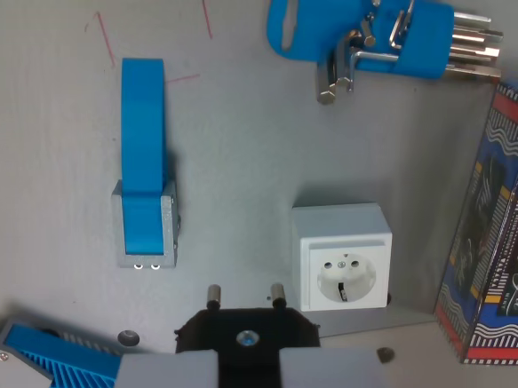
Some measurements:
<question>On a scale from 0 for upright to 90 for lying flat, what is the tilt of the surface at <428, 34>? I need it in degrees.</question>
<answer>85</answer>
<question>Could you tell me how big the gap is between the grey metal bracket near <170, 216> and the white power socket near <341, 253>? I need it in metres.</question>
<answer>0.079</answer>
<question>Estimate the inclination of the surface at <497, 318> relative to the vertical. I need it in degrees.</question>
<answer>85</answer>
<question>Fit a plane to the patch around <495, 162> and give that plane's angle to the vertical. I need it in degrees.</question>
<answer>2</answer>
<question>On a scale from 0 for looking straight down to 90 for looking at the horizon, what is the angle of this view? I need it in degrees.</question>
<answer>25</answer>
